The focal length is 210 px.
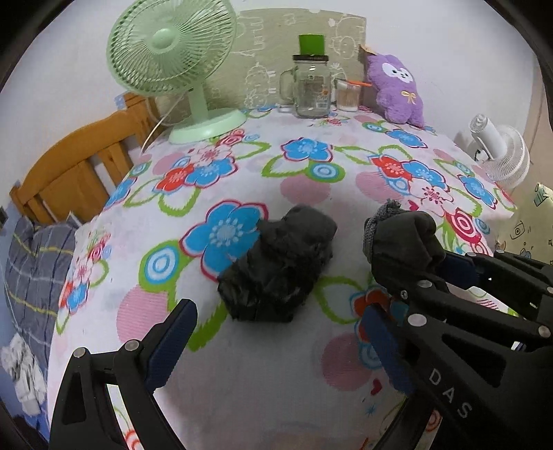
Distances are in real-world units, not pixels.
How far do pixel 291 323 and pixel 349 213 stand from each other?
0.115 meters

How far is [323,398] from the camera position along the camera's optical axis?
97 mm

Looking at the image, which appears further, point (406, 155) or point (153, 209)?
point (406, 155)

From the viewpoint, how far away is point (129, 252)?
178 millimetres

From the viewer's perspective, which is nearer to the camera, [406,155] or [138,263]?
[138,263]

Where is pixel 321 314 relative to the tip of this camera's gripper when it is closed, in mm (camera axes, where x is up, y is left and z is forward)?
(-13, -28, 2)

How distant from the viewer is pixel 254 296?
11.9 centimetres

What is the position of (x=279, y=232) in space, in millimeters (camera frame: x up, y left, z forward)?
(6, -1, 128)

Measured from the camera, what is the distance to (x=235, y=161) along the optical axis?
272 mm

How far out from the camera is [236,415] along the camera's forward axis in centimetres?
9.3

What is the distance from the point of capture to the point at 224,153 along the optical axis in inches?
11.46

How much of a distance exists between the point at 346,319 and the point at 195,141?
376 mm

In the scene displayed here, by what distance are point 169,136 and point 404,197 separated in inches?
18.60

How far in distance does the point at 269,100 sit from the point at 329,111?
0.582 ft

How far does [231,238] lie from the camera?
18.1 cm

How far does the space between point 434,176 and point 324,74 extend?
274 millimetres

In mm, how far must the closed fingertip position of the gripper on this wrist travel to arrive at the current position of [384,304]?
75

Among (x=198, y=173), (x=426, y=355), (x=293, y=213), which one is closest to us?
(x=426, y=355)

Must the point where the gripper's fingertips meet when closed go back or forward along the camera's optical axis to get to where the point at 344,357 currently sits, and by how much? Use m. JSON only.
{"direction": "back", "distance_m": 0.018}

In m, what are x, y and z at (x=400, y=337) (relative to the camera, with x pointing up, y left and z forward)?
(-0.031, -0.039, 0.056)

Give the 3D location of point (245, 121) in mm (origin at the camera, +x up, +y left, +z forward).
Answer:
(252, 69, 390)

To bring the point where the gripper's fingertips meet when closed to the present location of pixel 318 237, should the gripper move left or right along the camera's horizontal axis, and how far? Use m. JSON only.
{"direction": "right", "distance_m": 0.027}

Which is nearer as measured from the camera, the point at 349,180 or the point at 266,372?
the point at 266,372

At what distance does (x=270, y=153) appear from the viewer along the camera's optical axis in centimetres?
27.8

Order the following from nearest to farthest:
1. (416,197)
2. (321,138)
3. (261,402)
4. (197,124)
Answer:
(261,402) → (416,197) → (321,138) → (197,124)

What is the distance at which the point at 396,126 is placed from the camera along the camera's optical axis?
36.1cm

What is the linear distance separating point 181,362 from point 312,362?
0.085m
